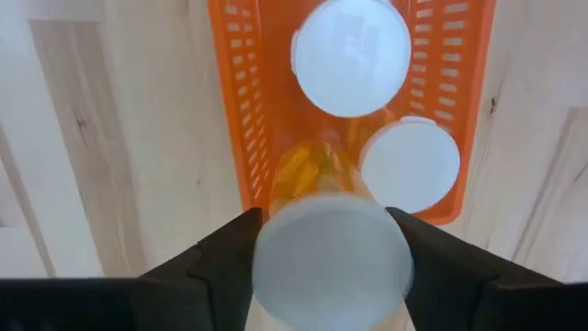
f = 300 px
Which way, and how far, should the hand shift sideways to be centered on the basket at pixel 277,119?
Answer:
2.3 cm to the left
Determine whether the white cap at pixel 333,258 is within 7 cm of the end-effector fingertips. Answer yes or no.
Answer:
yes
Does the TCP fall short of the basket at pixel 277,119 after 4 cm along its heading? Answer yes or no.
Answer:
yes
